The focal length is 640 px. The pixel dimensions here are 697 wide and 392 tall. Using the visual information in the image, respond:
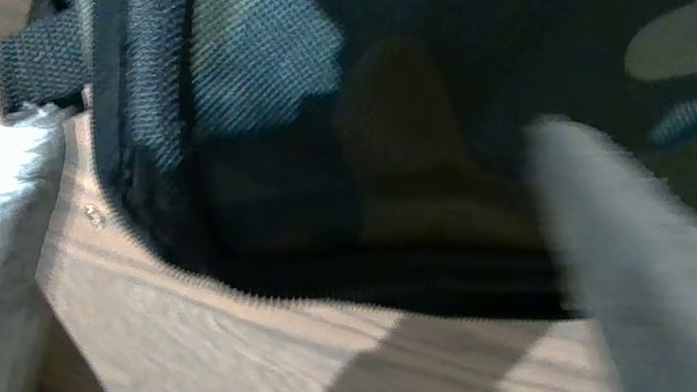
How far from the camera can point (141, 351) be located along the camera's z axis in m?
0.438

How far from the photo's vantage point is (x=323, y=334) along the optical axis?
447 mm

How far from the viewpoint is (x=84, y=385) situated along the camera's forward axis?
45.0cm

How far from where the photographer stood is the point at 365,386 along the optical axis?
479mm

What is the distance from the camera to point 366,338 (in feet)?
1.485

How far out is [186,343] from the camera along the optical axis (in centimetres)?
43.9

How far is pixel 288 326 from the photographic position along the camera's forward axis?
0.440 m

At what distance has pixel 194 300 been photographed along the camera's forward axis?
16.56 inches

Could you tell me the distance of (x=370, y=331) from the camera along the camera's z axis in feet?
1.474
